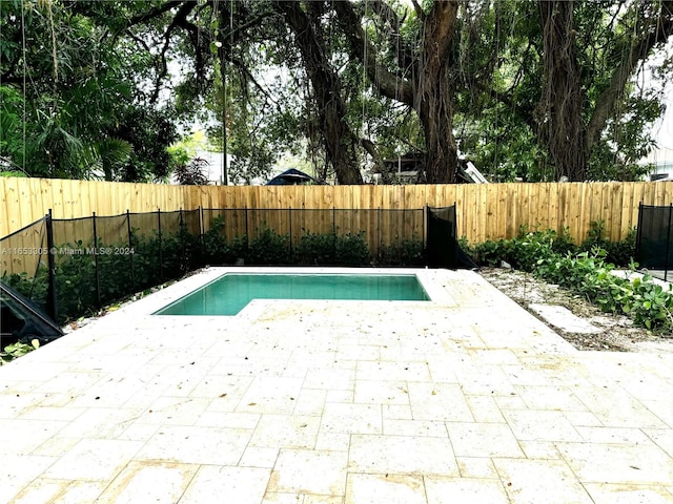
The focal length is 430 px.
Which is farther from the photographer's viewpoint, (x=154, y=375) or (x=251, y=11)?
(x=251, y=11)

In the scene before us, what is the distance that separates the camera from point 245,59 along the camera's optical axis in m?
9.72

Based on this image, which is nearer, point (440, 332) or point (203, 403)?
point (203, 403)

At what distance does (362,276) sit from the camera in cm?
753

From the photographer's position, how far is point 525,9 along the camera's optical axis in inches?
338

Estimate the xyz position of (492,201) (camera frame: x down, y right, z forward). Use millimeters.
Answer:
(-986, 3020, 8359)

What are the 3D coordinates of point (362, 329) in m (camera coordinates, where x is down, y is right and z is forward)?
(0.77, 0.26, 4.33)

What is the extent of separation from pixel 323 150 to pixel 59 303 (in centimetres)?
745

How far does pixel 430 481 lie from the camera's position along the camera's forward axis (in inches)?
76.7

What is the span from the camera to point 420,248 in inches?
326

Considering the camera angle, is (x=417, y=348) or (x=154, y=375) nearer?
(x=154, y=375)

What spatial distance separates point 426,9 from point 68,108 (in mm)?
7439

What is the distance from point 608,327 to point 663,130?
6702 millimetres

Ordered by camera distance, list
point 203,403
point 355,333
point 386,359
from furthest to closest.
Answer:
point 355,333 → point 386,359 → point 203,403

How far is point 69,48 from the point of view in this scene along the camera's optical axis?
6.48 meters

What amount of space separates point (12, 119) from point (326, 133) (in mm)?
5844

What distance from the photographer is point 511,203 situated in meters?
8.34

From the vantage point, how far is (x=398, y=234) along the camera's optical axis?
834 cm

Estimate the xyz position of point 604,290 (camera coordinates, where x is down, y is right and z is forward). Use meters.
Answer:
(0.47, 3.26, 5.27)

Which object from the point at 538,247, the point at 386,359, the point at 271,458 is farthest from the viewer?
the point at 538,247

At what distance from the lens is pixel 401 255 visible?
328 inches

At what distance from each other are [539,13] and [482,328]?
6.96 m

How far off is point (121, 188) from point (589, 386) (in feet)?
20.1
